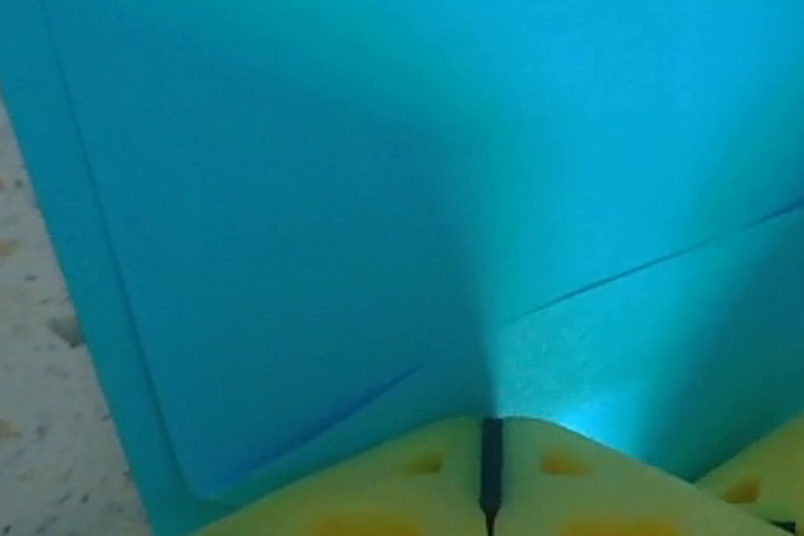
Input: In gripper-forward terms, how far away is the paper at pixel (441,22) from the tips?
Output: 6 mm
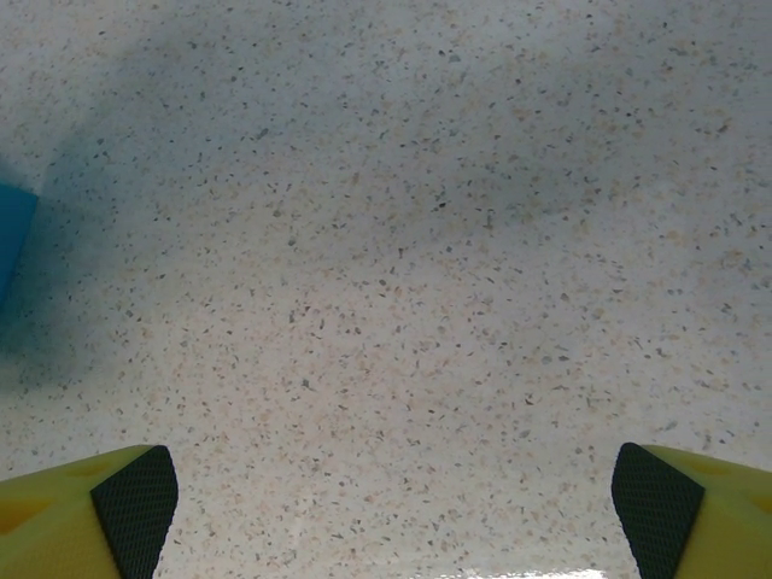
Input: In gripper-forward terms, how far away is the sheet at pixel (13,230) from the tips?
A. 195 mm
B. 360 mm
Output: A.
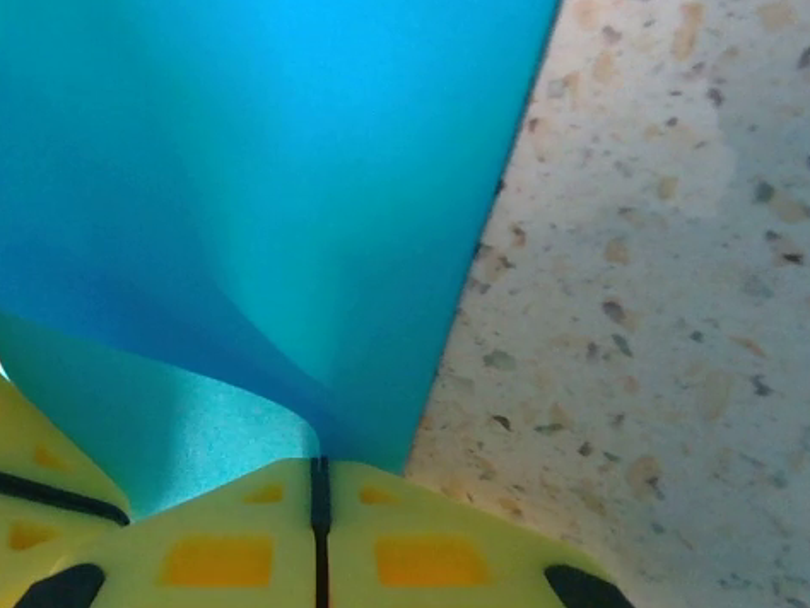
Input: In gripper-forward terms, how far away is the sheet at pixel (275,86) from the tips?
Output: 18 mm
